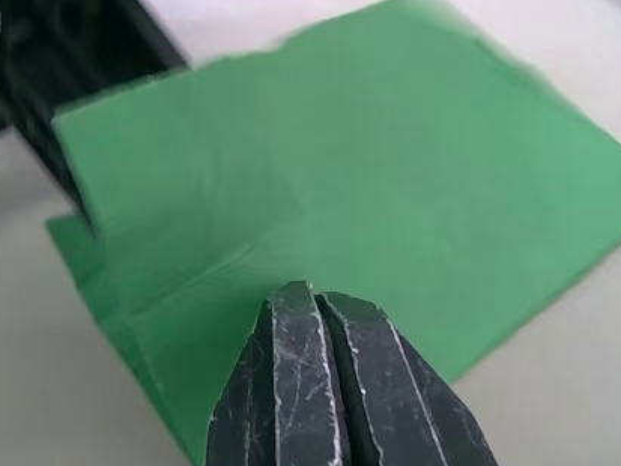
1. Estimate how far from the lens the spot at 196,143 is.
Estimated at 11.2 centimetres.
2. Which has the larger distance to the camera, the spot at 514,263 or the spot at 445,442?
I'd go with the spot at 514,263.
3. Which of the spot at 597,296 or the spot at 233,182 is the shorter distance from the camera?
That would be the spot at 233,182.
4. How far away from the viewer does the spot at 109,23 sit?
Close to 10.9 centimetres.
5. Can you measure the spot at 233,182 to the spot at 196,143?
I get 1.0 centimetres.
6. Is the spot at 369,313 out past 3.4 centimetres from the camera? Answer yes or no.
Yes
